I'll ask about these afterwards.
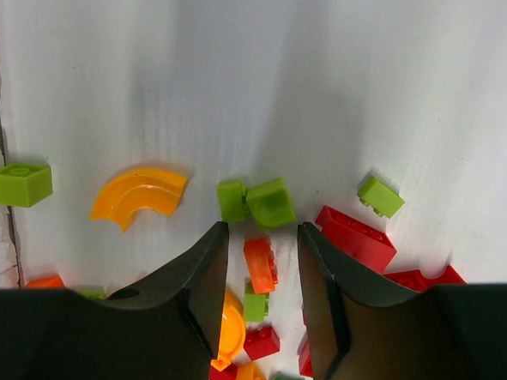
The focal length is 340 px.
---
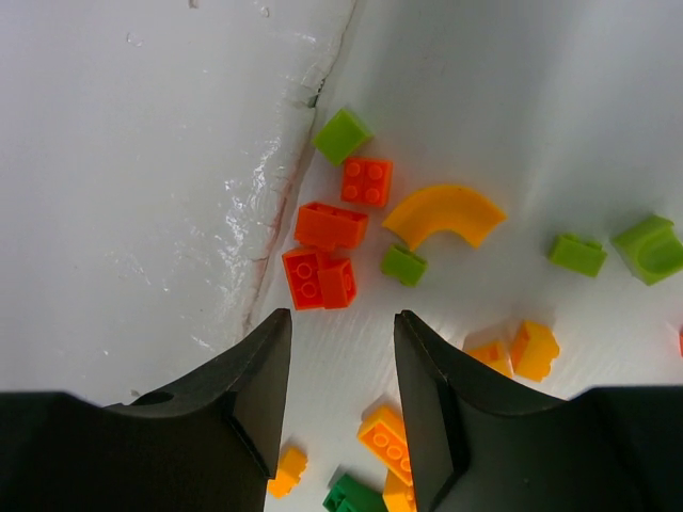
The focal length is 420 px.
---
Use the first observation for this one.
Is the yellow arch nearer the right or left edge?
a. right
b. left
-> b
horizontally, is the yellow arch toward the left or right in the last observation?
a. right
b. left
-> a
